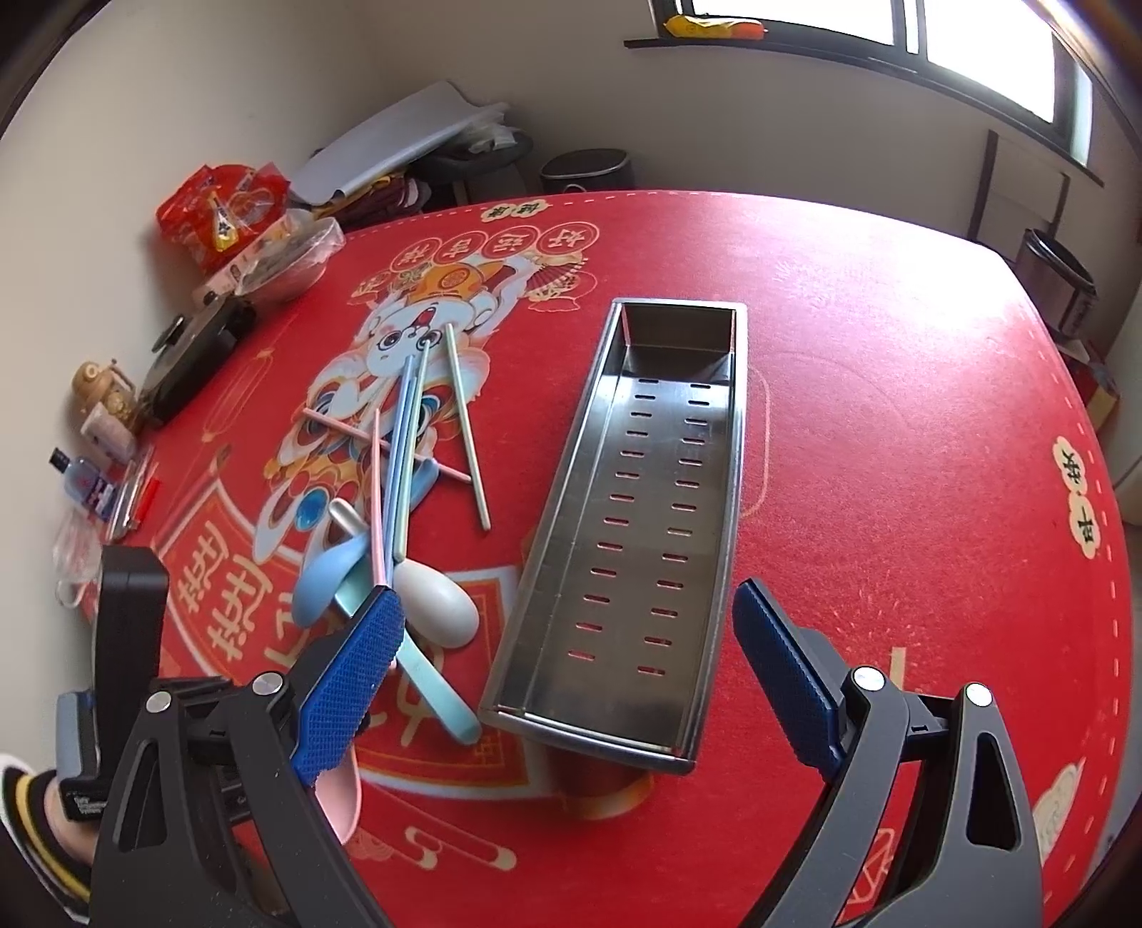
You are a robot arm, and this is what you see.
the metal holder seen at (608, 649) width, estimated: 9.4 centimeters
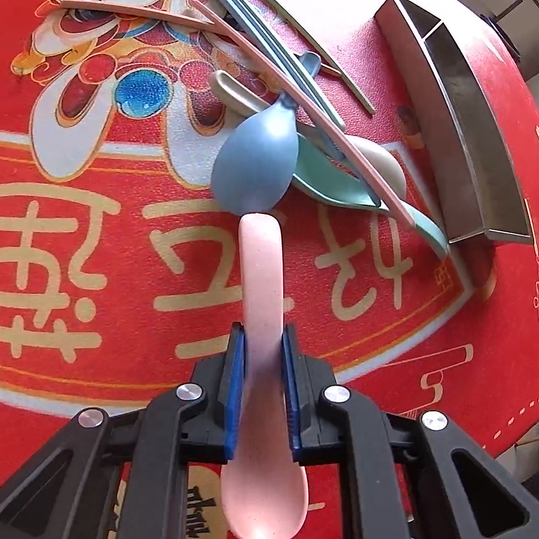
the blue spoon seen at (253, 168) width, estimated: 3.5 centimeters
